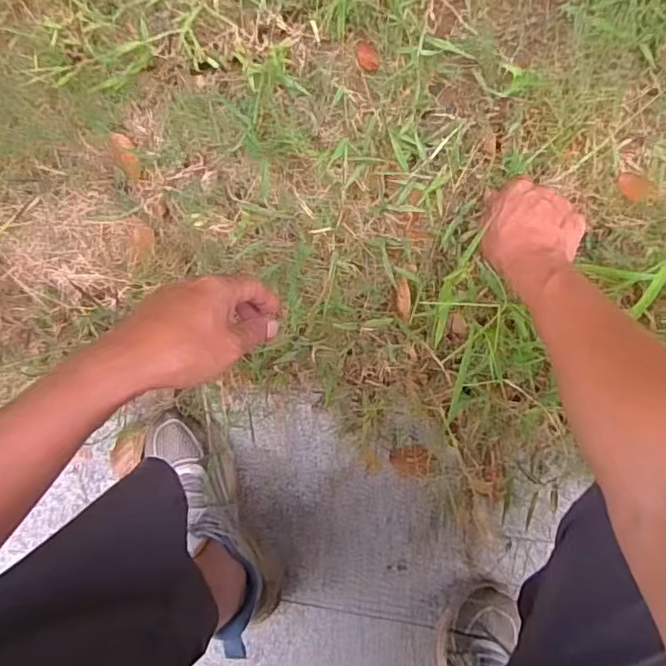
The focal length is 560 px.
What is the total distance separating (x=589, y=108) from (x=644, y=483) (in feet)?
1.30

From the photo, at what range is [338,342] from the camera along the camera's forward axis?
0.63 m

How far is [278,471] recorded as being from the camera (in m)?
0.69

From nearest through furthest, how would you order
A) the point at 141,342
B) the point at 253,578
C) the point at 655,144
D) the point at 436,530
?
the point at 141,342 < the point at 655,144 < the point at 253,578 < the point at 436,530

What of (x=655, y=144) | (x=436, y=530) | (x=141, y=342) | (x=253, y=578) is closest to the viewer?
(x=141, y=342)

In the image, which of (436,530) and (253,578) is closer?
(253,578)

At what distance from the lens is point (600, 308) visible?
1.218 ft

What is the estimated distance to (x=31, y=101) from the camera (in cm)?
59.9

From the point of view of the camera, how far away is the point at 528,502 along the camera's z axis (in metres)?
0.65

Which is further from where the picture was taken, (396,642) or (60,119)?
(396,642)

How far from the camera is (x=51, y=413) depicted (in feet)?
0.98

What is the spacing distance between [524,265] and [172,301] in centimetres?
27.6

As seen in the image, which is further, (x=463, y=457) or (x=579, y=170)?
(x=463, y=457)

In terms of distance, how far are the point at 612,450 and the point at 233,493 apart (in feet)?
1.54

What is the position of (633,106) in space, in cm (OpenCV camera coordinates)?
(29.1, -22.0, 54.0)

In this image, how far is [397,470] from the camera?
66.7 cm

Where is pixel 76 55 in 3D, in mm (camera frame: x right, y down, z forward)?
(-271, -293, 585)

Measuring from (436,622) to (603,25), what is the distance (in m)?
0.68

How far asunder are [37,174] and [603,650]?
681 millimetres

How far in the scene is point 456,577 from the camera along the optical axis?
2.247 feet

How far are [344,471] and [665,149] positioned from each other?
487 mm

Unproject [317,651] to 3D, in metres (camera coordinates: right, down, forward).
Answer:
(-0.021, 0.412, 0.717)

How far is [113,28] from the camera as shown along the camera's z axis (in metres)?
0.57
